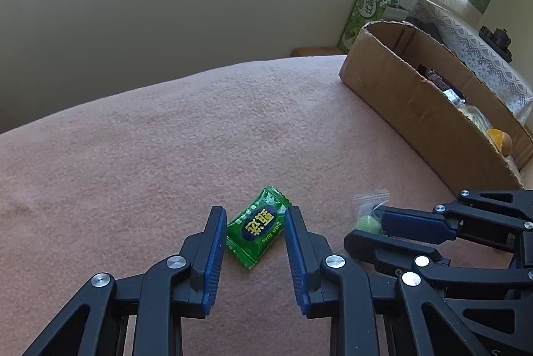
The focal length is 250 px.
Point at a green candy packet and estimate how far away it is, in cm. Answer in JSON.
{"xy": [254, 228], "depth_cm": 12.7}
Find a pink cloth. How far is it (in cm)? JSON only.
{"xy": [107, 184], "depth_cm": 13.1}
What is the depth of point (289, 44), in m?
0.75
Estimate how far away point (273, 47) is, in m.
0.73
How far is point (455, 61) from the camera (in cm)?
24.6
